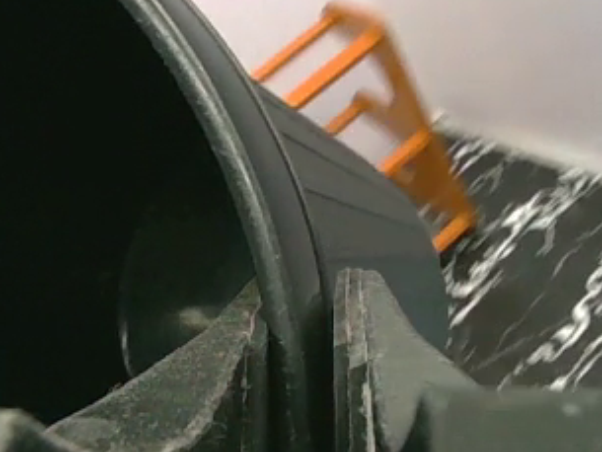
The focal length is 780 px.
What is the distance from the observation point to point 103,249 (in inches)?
11.05

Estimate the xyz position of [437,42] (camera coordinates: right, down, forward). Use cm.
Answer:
(18.0, -24.2, 100.6)

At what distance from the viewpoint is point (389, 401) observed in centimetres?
8.1

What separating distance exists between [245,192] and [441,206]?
2.612ft

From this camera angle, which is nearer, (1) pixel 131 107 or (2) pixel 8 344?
(1) pixel 131 107

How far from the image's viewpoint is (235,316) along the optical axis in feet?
0.370

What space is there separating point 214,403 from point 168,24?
0.070 m

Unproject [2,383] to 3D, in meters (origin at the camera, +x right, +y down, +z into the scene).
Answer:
(-0.101, 0.053, 0.272)

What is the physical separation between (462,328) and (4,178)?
0.641m

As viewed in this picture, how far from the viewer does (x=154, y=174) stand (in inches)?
10.68

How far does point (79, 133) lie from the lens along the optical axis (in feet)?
0.831

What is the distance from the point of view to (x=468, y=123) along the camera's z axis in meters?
1.066

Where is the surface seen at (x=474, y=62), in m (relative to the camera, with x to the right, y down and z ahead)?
(0.222, -0.209, 0.973)

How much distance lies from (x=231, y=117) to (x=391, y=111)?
724 millimetres

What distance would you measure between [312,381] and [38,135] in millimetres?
166

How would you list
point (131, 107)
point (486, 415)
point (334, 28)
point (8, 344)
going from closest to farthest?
point (486, 415) → point (131, 107) → point (8, 344) → point (334, 28)

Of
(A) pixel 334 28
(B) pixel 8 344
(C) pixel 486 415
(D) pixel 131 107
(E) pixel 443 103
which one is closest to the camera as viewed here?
(C) pixel 486 415

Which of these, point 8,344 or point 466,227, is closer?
point 8,344

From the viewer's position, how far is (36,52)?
22.4 cm

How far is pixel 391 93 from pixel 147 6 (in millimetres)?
692

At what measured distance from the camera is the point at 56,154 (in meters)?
0.259

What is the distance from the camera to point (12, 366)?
0.896ft

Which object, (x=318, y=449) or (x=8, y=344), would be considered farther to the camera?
(x=8, y=344)
